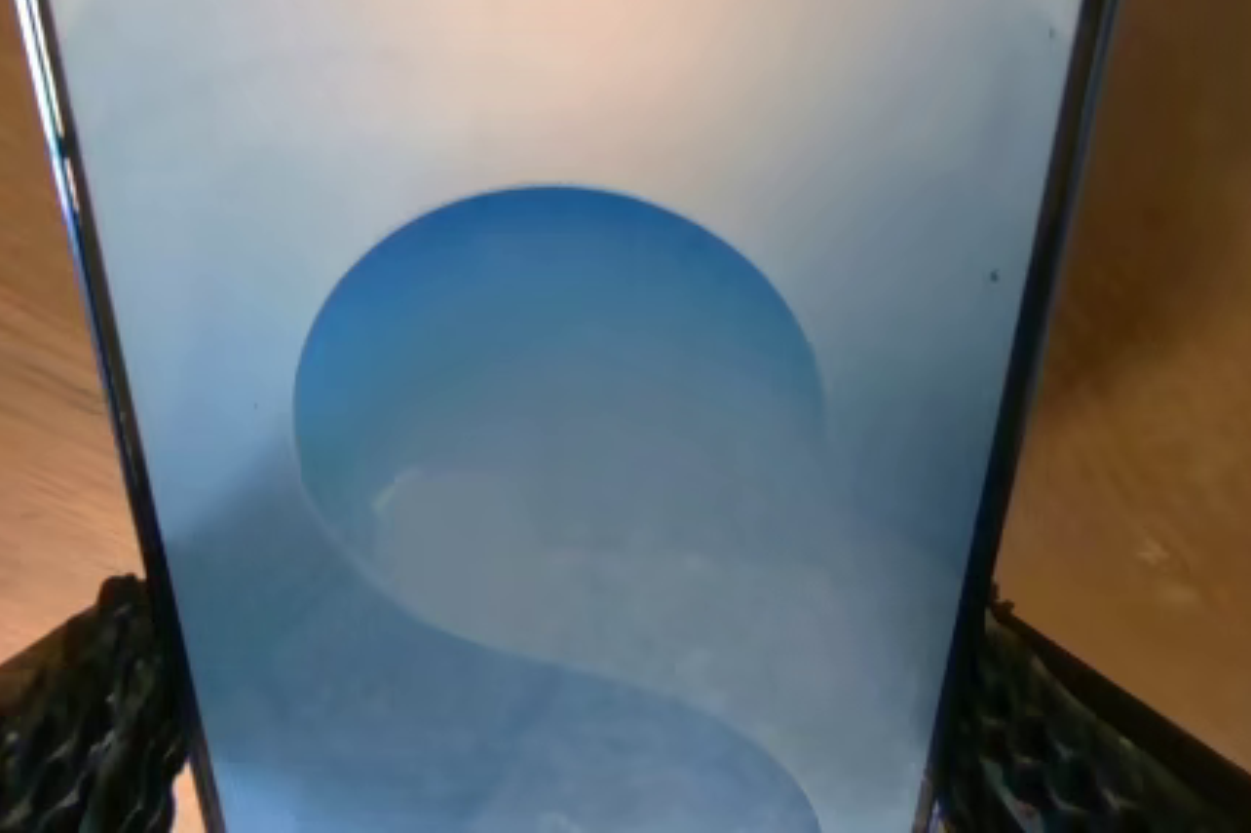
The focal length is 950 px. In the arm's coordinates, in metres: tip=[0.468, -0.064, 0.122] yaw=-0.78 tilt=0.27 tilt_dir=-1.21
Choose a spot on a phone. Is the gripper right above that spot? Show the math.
Phone: pixel (565, 89)
Where the gripper would land: (573, 645)
Error right in the image ~ 0.000 m
Error up in the image ~ 0.057 m
Image right, in the arm's axes = (cos(yaw), sin(yaw)) = (cos(-0.78), sin(-0.78)) = (0.711, -0.703)
Image up, in the arm's axes = (-sin(yaw), cos(yaw)) = (0.703, 0.711)
Move = error right * image right + error up * image up = 0.000 * (0.711, -0.703) + 0.057 * (0.703, 0.711) = (0.040, 0.041) m
Goal = tip + move = (0.468, -0.064) + (0.040, 0.041) = (0.508, -0.023) m
Length of the move = sqrt(0.040**2 + 0.041**2) = 0.057 m
Lined up (within 0.02 m)? 0.057 >= 0.02, so no
